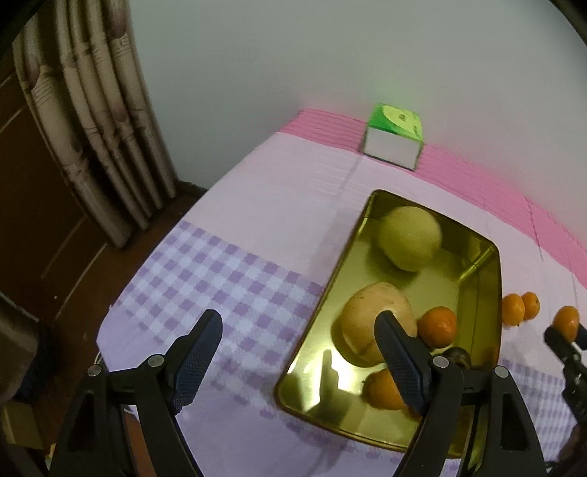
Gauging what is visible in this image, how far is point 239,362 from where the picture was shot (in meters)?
0.18

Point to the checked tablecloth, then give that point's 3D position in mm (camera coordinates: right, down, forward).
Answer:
(220,274), at (-77, 37, 236)

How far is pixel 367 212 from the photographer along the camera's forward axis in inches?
10.63

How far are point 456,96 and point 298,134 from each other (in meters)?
0.32

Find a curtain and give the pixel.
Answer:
(86, 124)

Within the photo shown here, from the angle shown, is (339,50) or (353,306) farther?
(339,50)

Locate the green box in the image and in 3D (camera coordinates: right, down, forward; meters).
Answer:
[394, 138], at (0.158, -0.159, 0.322)

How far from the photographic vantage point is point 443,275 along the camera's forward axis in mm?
232

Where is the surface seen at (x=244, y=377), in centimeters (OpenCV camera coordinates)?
(-4.3, 12.0, 17.5)

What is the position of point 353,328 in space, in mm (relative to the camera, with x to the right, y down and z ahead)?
(44, 66, 161)

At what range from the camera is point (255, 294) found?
22.3cm

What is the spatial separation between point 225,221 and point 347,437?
255 mm

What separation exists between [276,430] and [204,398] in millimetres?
69

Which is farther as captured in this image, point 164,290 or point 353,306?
point 164,290

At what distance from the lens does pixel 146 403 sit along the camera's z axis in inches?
1.86

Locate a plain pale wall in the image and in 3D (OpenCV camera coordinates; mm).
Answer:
(335,48), at (80, -378, 347)

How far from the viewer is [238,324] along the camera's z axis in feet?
0.67

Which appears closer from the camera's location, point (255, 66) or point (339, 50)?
point (339, 50)

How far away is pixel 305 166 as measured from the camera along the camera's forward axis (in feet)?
1.13

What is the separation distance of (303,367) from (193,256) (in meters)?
0.17

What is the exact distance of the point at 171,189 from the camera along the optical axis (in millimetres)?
976
